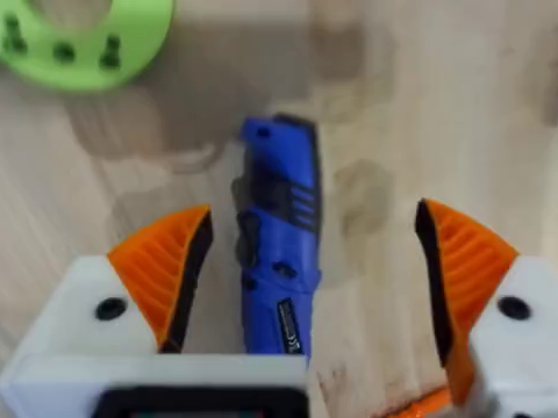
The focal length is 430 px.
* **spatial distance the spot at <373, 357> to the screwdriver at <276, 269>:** 17cm
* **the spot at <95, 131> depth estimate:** 24cm
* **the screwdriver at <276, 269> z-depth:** 26cm
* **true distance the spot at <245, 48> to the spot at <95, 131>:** 9cm
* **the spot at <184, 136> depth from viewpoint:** 25cm
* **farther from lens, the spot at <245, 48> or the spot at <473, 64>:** the spot at <473, 64>
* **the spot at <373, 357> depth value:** 37cm
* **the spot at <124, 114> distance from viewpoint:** 24cm
